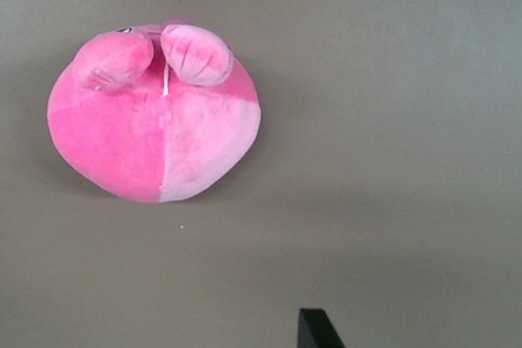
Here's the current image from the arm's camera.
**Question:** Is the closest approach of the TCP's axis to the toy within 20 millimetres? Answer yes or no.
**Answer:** no

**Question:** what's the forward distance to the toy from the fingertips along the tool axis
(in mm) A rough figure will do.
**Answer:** 246 millimetres

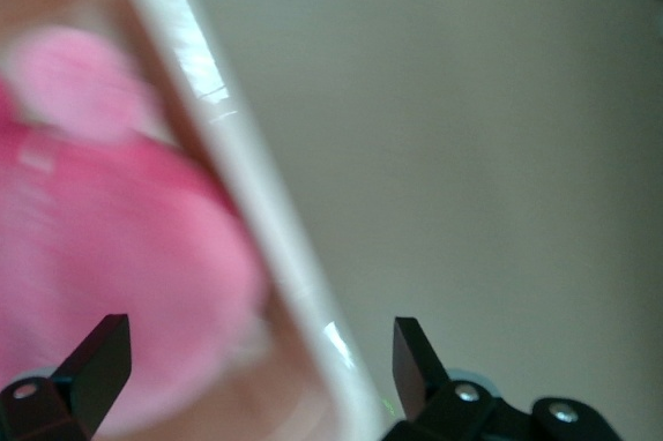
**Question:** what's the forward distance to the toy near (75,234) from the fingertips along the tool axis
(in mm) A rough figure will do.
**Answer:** 62 millimetres

